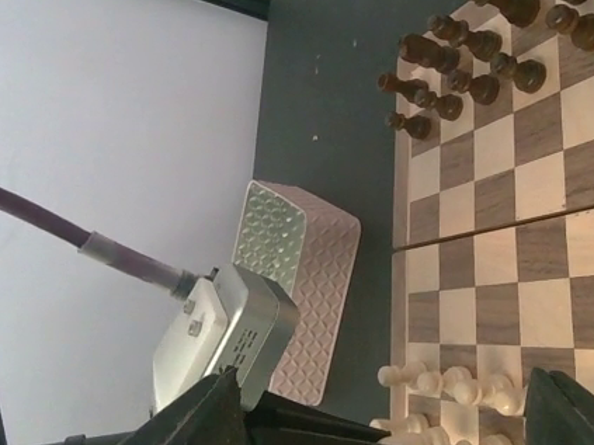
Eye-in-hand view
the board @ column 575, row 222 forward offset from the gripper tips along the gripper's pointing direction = 14.3 cm
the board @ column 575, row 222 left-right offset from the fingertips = 8.5 cm right
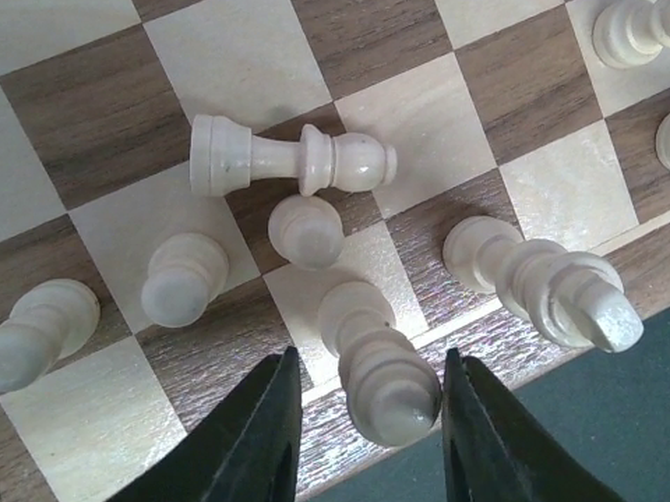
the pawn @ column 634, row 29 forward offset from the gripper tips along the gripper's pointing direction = 5.5 cm
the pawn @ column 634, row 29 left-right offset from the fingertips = 5.8 cm right
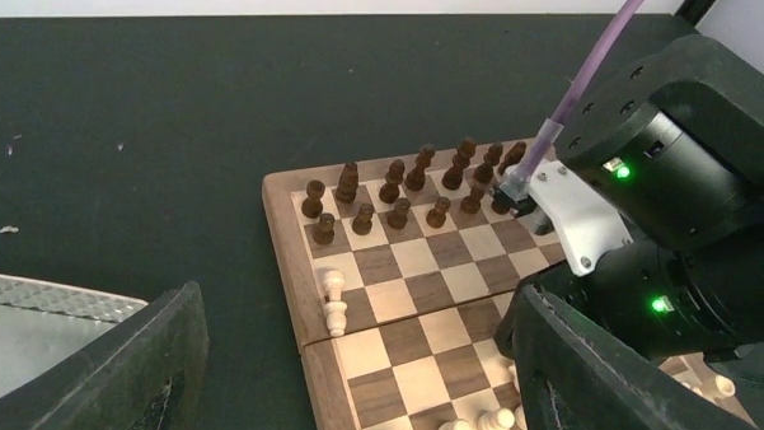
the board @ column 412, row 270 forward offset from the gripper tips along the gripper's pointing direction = 22.6 cm
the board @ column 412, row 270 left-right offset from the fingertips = 3.6 cm right
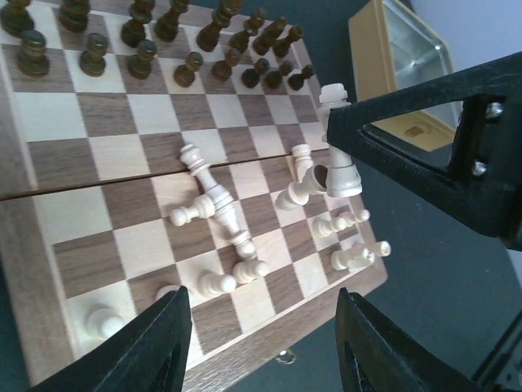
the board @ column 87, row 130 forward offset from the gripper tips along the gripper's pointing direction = 11.7 cm
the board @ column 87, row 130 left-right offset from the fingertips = 10.8 cm left
